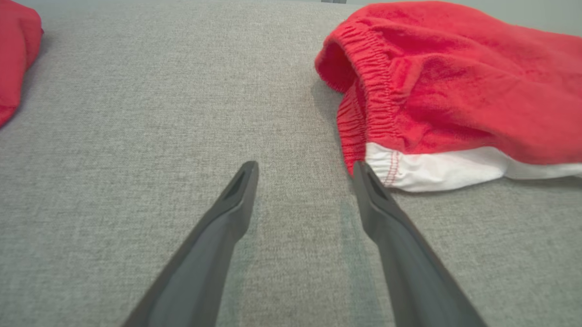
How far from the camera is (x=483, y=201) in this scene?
126 mm

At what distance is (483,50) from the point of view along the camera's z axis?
13.3 cm

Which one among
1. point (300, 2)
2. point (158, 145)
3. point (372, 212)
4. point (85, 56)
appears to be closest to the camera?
point (372, 212)

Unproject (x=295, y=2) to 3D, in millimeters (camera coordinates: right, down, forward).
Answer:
(6, -203, 287)

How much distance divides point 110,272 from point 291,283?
78mm

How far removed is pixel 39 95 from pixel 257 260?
0.188 meters

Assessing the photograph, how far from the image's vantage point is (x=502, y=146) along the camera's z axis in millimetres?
120

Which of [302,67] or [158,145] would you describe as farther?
[302,67]

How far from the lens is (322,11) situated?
0.887 feet

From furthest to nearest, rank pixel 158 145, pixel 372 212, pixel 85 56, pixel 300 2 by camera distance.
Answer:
pixel 300 2 > pixel 85 56 > pixel 158 145 > pixel 372 212

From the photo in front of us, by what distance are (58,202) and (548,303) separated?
0.796ft

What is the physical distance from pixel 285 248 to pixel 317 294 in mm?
23

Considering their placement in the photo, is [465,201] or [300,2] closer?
[465,201]

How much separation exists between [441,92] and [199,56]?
176 mm

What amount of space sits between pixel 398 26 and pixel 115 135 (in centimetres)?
17.4

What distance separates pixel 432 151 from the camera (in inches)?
4.97

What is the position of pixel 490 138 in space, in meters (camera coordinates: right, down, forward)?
(0.108, -0.013, 0.121)

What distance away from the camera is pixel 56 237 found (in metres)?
0.108

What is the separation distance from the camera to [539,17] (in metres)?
0.612

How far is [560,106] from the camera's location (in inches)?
4.66

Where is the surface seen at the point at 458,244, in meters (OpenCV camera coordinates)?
(0.083, 0.040, 0.114)

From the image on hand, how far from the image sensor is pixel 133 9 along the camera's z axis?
0.247 meters
